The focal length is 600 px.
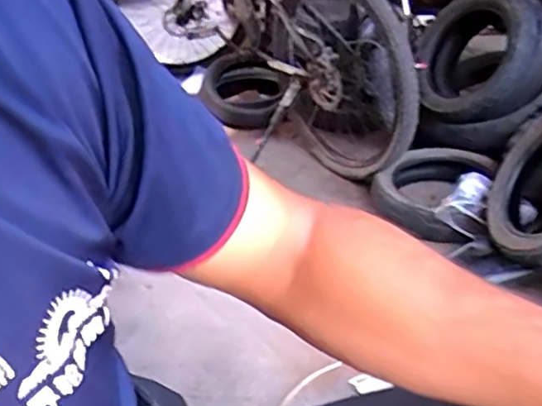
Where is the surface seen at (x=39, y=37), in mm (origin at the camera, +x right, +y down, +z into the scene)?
(-90, -64, 239)

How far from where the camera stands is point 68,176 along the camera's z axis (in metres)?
0.248

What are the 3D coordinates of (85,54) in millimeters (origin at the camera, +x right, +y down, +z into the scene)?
(-78, -62, 257)

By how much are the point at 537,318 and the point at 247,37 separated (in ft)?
6.351

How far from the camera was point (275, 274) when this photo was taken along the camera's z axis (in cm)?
41.0

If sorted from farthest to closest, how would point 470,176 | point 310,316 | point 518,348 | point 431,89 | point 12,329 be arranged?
point 431,89, point 470,176, point 310,316, point 518,348, point 12,329

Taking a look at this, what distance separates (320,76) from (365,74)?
160 mm

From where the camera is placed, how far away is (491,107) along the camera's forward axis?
1610mm

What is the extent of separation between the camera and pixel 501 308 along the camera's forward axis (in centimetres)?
35.0

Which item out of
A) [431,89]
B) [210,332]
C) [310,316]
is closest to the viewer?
[310,316]

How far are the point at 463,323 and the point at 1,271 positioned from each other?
25.7 cm

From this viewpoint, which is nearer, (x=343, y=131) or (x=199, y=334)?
(x=199, y=334)

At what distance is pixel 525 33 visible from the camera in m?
1.551

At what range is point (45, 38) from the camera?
24.2cm

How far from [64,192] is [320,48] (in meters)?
1.435

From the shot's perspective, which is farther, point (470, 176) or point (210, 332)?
point (470, 176)

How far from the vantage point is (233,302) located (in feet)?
4.216

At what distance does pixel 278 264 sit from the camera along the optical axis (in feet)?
1.337

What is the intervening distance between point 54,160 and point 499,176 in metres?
1.374

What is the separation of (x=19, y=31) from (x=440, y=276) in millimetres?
270

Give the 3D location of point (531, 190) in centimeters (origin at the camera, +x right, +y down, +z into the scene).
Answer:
(63.5, -3.0, 145.2)

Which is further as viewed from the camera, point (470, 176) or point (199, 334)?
point (470, 176)

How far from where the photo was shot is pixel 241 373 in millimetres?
1195
